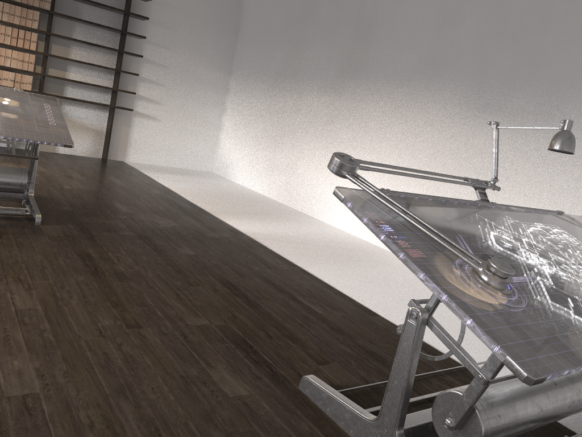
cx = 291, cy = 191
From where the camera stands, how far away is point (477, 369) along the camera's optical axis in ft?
5.11

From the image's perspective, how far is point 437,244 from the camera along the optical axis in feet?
5.76

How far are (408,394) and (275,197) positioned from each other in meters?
5.43

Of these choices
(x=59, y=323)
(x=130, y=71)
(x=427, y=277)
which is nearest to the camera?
(x=427, y=277)

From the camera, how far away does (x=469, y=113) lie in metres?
4.67

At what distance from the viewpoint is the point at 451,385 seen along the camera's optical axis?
2.50 meters

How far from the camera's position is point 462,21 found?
481 cm

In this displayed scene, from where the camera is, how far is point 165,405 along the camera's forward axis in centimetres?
186

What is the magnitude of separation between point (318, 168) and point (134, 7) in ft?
12.2

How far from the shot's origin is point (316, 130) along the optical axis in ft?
21.2

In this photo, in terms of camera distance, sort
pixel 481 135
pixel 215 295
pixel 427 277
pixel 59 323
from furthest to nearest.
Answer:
pixel 481 135 → pixel 215 295 → pixel 59 323 → pixel 427 277

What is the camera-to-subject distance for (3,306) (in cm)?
237

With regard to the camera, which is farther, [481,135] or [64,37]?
[64,37]

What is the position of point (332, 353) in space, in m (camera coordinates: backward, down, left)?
(-2.59, 0.83, -0.22)

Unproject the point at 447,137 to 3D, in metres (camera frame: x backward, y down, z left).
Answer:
(-4.84, -0.53, -1.51)

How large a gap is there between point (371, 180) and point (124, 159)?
13.6ft

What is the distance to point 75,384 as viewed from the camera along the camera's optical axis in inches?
74.0

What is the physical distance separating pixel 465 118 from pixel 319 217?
7.46 ft

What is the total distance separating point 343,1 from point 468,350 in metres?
4.67

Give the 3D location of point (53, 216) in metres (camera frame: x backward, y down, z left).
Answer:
(-4.01, 0.19, 1.90)

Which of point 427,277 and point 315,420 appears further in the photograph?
point 315,420

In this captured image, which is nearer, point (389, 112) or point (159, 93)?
point (389, 112)

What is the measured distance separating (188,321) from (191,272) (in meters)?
0.77
